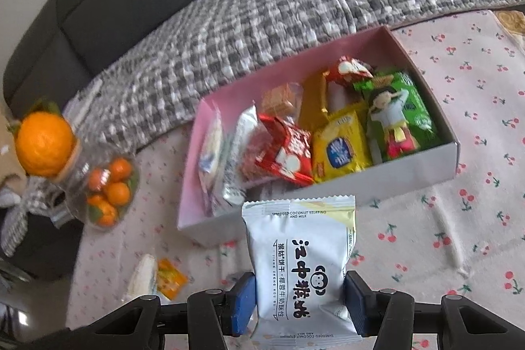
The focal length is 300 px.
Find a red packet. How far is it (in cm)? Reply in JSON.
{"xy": [285, 157], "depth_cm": 24.6}
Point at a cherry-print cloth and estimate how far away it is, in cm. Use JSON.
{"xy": [523, 235], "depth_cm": 17.9}
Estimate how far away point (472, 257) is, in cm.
19.1
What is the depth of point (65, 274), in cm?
94.6
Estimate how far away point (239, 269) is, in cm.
27.2
